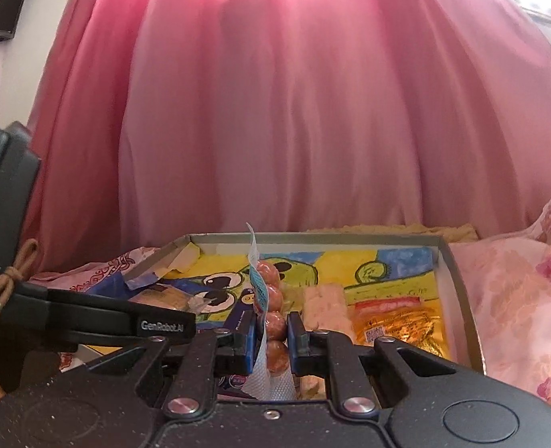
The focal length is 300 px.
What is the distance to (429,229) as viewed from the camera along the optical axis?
1.514 ft

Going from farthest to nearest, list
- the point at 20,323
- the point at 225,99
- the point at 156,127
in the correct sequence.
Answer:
the point at 225,99 → the point at 156,127 → the point at 20,323

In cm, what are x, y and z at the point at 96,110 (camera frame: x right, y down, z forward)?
(-34.6, -22.8, 47.8)

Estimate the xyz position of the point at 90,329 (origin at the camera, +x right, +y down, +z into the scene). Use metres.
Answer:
(-0.070, 0.038, 0.092)

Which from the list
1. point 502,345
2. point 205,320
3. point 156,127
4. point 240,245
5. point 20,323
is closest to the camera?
point 20,323

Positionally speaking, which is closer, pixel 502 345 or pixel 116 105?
pixel 502 345

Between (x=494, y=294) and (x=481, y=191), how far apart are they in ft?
0.970

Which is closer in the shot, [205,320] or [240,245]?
[205,320]

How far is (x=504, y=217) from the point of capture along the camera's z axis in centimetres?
37.5

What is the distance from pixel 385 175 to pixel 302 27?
29.3cm

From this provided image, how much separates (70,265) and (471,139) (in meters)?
0.831

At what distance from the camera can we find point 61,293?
0.087 meters

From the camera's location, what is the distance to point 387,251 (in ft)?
1.081

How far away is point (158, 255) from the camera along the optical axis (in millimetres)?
380

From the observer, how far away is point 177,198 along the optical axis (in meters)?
0.547

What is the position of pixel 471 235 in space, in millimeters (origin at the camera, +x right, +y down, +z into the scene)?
(335, 13, 433)

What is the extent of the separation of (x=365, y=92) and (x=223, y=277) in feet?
1.167

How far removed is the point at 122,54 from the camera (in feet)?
1.544

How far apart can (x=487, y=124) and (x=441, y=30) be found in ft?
0.640

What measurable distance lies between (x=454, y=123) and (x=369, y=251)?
0.986 feet

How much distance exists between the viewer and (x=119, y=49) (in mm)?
462

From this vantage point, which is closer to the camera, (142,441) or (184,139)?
(142,441)

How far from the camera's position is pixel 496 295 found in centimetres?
20.2
